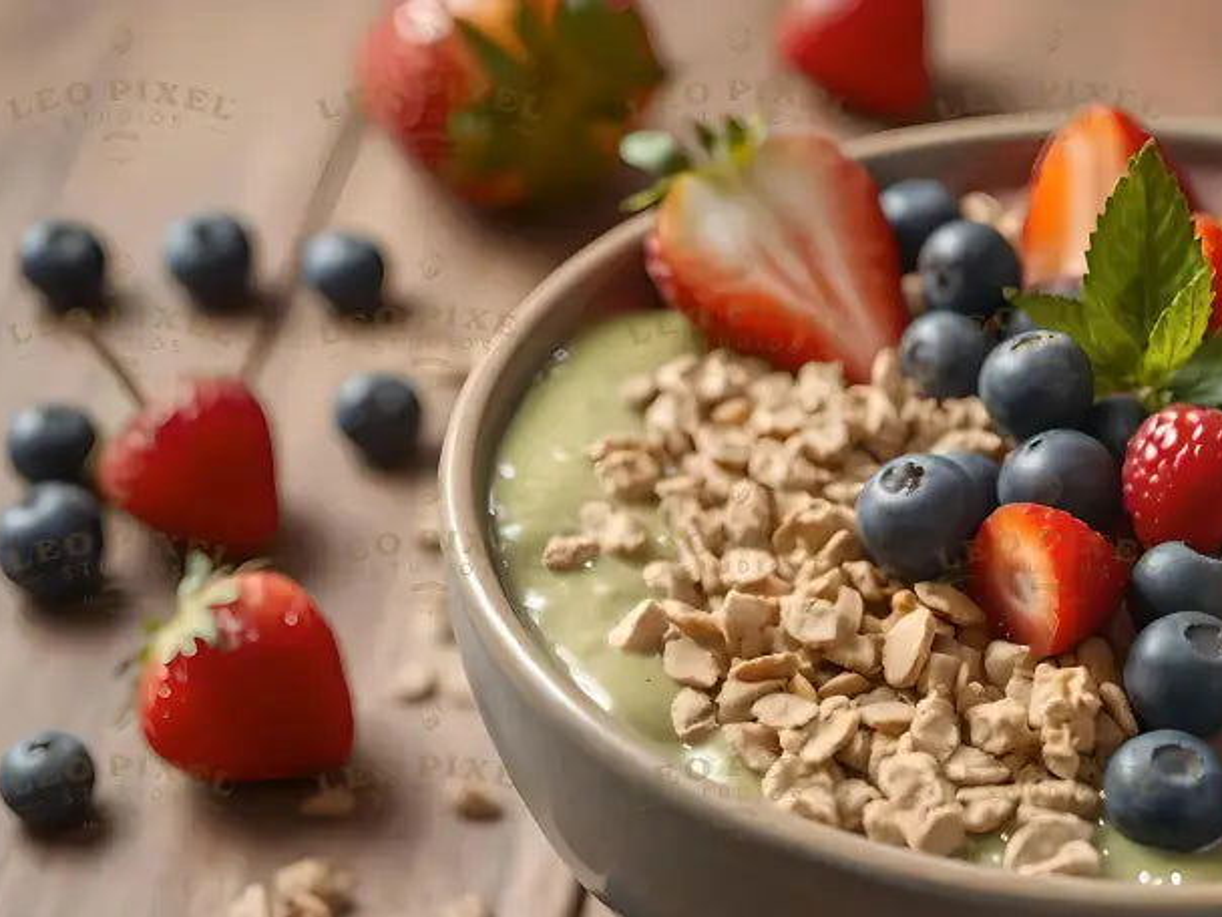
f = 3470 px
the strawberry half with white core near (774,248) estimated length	4.3 cm
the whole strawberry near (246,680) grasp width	2.8 cm
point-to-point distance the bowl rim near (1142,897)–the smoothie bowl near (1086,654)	4.4 cm
